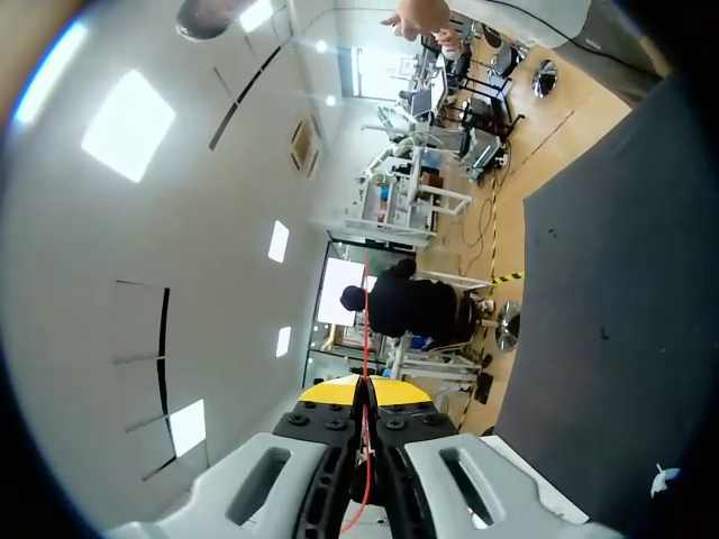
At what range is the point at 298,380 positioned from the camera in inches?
200.00

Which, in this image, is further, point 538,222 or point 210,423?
point 210,423

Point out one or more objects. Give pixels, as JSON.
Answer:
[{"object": "red tape", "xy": [366, 327]}]

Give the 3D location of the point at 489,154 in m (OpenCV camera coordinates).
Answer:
(1.187, -1.154, 1.836)

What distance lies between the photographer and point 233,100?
60.45 inches

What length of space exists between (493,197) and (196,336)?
325.5 cm

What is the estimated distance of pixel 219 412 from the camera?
224.2 centimetres

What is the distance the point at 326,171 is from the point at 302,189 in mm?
873

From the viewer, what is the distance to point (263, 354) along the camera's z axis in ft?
11.651

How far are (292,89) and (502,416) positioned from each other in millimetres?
3844

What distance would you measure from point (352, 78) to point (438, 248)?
13.511ft

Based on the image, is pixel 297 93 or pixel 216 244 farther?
pixel 297 93

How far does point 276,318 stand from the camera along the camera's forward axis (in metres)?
3.925

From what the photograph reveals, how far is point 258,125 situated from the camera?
2.123 metres

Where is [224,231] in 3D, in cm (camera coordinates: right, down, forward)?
(-146.7, -44.4, 212.0)

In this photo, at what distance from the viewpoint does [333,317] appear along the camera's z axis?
216.1 cm

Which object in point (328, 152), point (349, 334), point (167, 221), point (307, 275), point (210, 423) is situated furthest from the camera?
point (349, 334)

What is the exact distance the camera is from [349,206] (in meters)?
4.514
